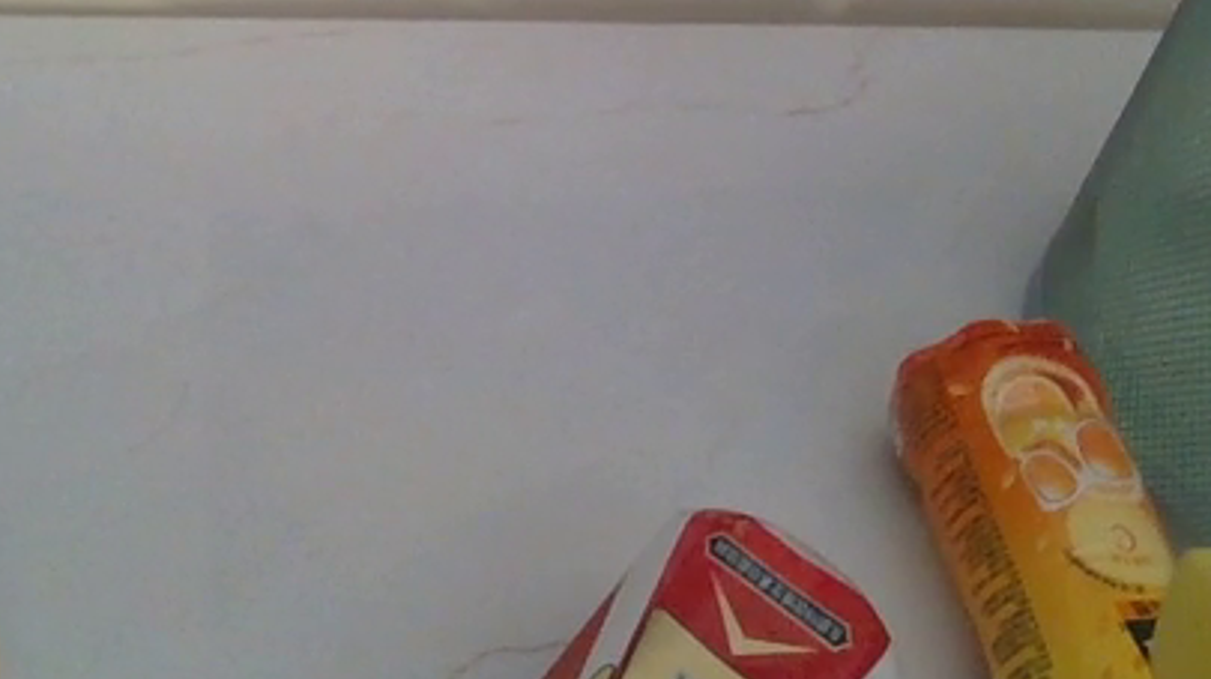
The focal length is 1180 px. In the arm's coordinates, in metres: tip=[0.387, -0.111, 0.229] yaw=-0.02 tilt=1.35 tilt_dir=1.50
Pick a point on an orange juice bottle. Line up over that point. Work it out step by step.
Orange juice bottle: at (1051, 542)
Where the gripper would land: below the image
Gap right in the image ≈ 0.160 m
Gap up in the image ≈ 0.126 m
Image right, in the arm's axes = (cos(yaw), sin(yaw)) = (cos(-0.02), sin(-0.02)) = (1.000, -0.020)
Image up, in the arm's axes = (-sin(yaw), cos(yaw)) = (0.020, 1.000)
Move = gap right × image right + gap up × image up = 0.160 × (1.000, -0.020) + 0.126 × (0.020, 1.000) = (0.163, 0.123) m
Target = tip + move = (0.387, -0.111) + (0.163, 0.123) = (0.550, 0.012) m
Length of the move = √(0.163² + 0.123²) = 0.204 m
Lined up before moving (within 0.02 m)? 0.204 ≥ 0.02, so no
